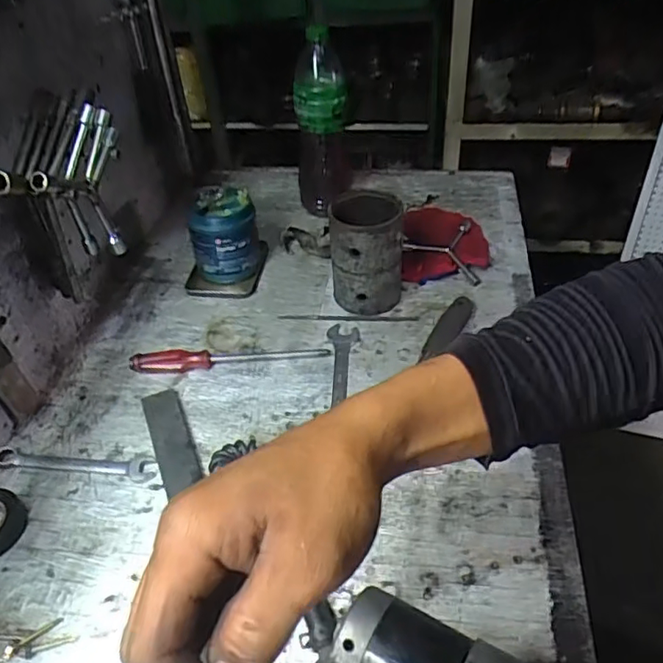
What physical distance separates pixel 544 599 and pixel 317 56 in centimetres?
70.8

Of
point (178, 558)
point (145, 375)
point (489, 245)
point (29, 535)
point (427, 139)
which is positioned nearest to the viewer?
point (178, 558)

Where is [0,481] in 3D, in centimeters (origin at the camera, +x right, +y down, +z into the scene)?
(-34.3, 15.6, 59.4)

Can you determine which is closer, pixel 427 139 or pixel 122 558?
pixel 122 558

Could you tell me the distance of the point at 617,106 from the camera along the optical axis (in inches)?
55.82

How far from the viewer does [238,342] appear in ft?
2.394

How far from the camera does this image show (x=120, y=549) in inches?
20.86

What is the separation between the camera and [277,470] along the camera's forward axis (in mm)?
217

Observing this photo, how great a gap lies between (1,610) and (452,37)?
1.427 meters

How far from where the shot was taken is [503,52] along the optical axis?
1553 millimetres

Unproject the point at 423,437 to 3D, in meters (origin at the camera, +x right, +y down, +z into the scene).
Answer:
(0.042, 0.049, 0.264)

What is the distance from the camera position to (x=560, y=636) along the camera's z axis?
457mm

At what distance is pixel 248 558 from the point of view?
21.0 centimetres

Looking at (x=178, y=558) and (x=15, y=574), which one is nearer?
(x=178, y=558)

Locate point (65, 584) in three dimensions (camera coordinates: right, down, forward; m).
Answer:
(-0.236, 0.224, 0.508)

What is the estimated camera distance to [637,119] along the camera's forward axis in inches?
53.53

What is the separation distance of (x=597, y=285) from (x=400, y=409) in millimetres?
151

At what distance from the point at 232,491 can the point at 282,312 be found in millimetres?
564

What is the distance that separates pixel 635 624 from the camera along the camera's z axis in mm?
1338

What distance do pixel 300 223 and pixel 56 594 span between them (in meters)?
0.607

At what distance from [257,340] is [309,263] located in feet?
0.569

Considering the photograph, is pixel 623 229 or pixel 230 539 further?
pixel 623 229

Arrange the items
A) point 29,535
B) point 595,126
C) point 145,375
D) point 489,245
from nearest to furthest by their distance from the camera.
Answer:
point 29,535 → point 145,375 → point 489,245 → point 595,126
